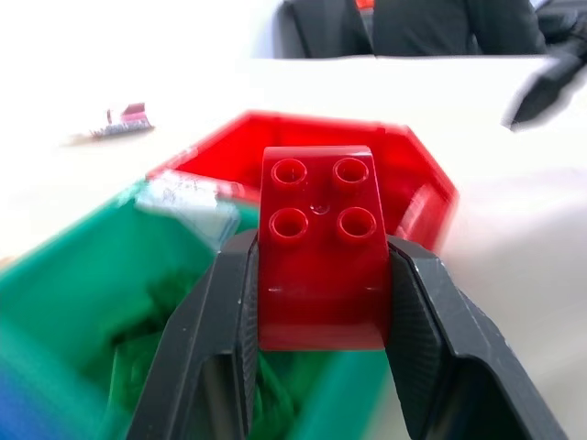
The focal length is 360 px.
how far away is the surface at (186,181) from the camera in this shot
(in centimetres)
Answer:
23.8
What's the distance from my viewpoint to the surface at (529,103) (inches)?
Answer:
10.4
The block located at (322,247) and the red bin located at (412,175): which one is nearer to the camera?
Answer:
block
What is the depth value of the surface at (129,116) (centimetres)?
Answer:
56.1
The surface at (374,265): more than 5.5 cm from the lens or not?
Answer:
yep
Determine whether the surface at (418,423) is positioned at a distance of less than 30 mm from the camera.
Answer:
nope
